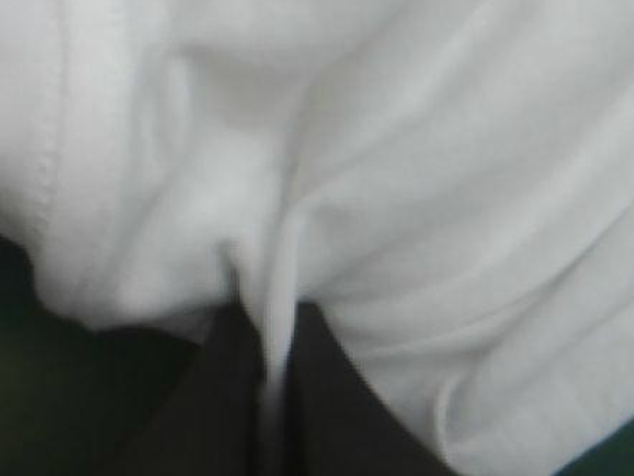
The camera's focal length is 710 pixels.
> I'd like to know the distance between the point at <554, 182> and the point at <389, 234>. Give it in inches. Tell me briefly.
I'd say 1.4 inches.
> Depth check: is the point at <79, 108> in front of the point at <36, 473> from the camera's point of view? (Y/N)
Y
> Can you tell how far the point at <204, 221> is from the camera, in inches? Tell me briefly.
About 4.2 inches.
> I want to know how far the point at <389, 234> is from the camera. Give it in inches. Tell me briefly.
Maybe 4.6 inches.
